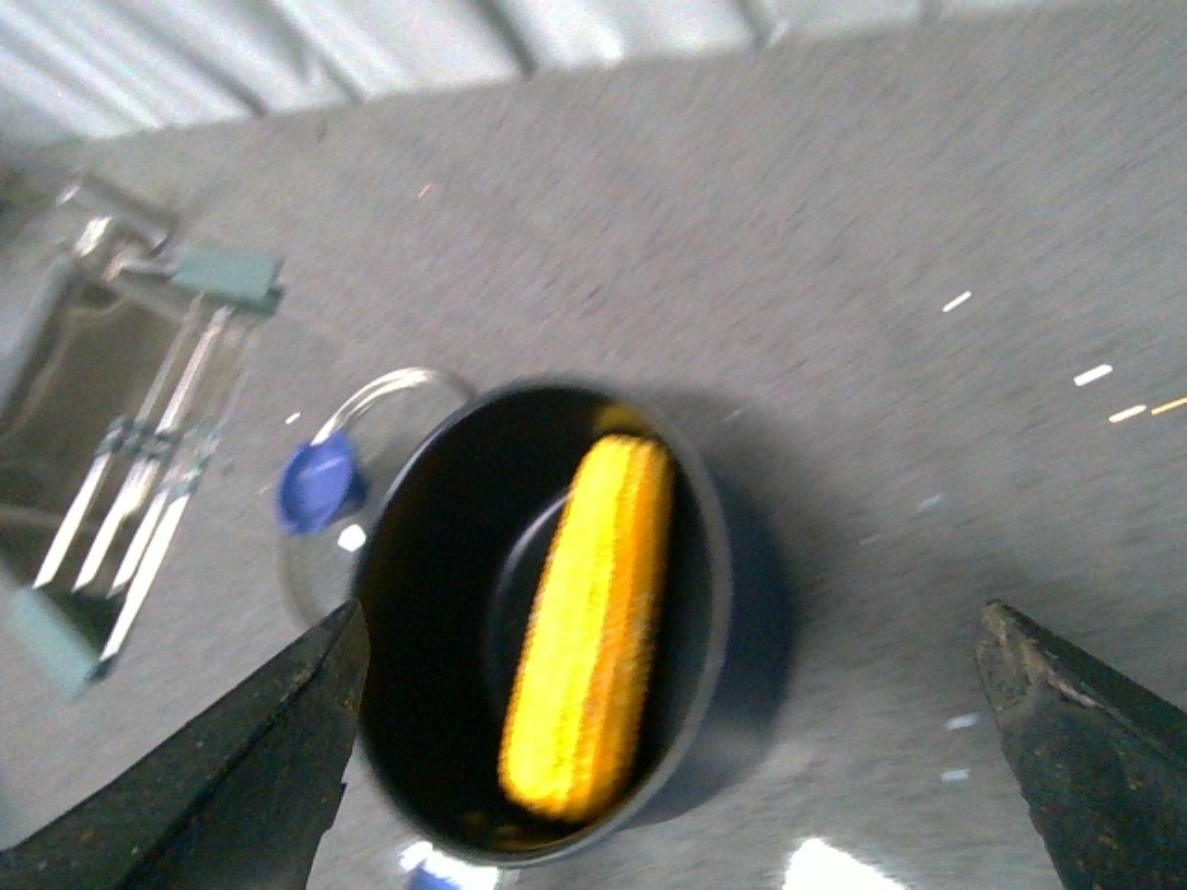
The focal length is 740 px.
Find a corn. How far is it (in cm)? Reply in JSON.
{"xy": [585, 631], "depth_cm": 28.4}
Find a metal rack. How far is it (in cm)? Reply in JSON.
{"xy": [132, 425], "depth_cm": 69.6}
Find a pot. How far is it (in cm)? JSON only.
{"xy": [713, 538], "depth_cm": 22.7}
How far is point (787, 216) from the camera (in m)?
0.363
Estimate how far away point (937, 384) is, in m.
0.297
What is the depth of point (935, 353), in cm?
30.1
